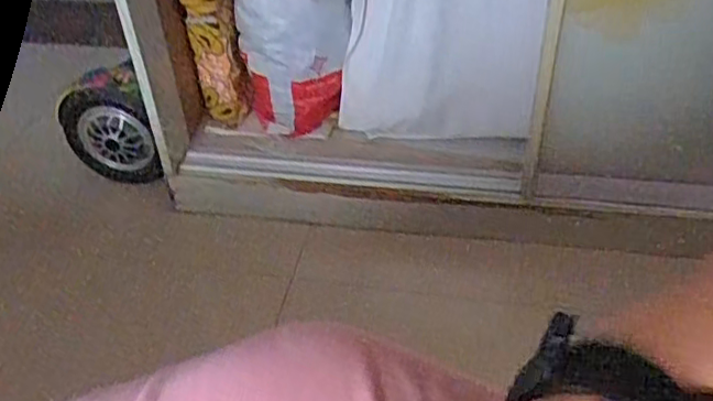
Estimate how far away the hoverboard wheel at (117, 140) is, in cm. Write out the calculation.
Edge pixels: (64, 98), (162, 176)
True size ≈ 28.6 cm
Apparent size = sqrt((162 - 64)^2 + (176 - 98)^2) = 125 px
Focal length ≈ 700 px
Depth = focal length * true size / apparent size = 700 * 28.6 / 125 = 160.2 cm
